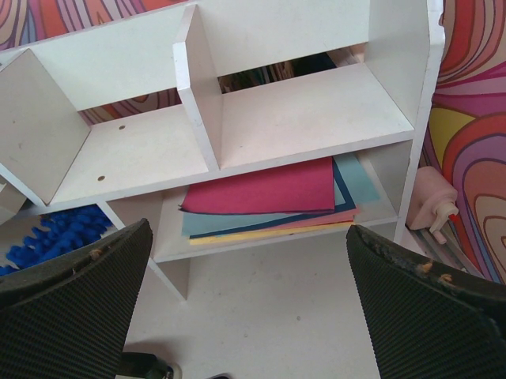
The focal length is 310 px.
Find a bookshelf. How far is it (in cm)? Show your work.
Position in the image: (130, 166)
Opposite edges: (30, 150), (420, 150)
Size in pixels = 420 − 30 = 390 px
Physical size ≈ 38.8 cm
Distance = focal length × physical size / size in pixels = 310 × 38.8 / 390 = 30.8 cm
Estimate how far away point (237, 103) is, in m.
0.379
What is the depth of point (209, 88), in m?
0.314
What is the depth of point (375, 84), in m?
0.345
